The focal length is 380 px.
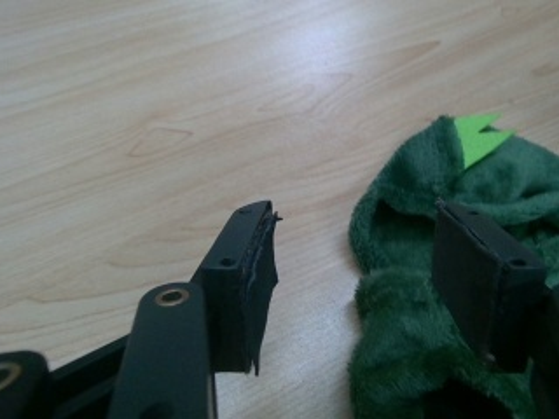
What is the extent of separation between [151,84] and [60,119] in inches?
1.90

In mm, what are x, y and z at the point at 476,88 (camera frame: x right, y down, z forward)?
(118, -73, 216)

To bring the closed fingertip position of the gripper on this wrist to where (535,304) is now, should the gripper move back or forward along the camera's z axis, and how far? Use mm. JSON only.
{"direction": "back", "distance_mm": 46}

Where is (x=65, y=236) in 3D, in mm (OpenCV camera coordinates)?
(-89, 11, 167)

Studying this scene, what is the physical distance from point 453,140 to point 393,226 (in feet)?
0.16

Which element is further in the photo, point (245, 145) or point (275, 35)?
point (275, 35)

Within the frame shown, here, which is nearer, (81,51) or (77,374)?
(77,374)

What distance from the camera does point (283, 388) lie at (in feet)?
0.44

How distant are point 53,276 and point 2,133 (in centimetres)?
8.6

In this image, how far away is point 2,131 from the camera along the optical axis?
19.7 centimetres

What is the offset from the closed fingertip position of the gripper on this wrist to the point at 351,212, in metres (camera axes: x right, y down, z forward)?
(0.013, -0.006, 0.061)

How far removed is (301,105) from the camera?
0.680 feet

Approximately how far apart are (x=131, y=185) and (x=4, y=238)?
0.05 metres

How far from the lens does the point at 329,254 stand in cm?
16.2

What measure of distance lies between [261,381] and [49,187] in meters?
0.13

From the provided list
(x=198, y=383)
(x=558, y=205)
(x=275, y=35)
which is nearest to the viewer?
(x=198, y=383)

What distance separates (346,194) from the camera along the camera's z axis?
0.18 meters

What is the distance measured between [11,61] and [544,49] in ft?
1.07

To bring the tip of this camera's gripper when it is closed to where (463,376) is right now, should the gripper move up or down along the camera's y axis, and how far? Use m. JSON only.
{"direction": "down", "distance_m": 0.036}

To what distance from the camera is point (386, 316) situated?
12.6cm

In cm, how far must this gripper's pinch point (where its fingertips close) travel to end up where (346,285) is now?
4.9

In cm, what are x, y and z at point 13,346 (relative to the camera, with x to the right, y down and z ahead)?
(-9.5, 4.9, 14.5)

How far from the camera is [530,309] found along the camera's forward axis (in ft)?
0.22

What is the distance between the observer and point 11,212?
17.4 cm

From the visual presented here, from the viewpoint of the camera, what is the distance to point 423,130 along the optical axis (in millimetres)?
199

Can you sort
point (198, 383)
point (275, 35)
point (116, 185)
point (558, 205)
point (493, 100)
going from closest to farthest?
point (198, 383), point (558, 205), point (116, 185), point (493, 100), point (275, 35)

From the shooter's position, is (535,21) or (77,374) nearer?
(77,374)
